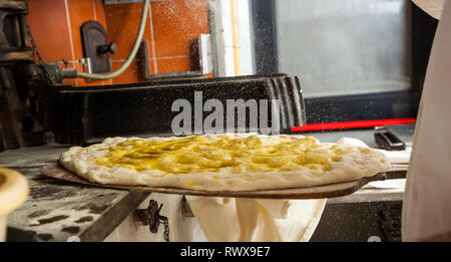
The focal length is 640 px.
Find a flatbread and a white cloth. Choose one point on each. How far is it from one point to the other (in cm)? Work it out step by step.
Flatbread: pixel (224, 161), depth ≈ 79.7 cm
White cloth: pixel (257, 218), depth ≈ 81.3 cm
Offset across the image ≈ 8.4 cm
Depth offset = 81.3 − 79.7 = 1.6 cm
Straight-line distance = √(offset across the image² + depth offset²) = √(8.4² + 1.6²) = 8.6 cm
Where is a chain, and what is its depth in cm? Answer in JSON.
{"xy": [38, 55], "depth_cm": 93.7}
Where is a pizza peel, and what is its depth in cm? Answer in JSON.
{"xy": [254, 193], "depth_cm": 69.4}
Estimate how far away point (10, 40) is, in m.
0.897
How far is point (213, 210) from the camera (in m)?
0.826
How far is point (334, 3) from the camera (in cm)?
92.3
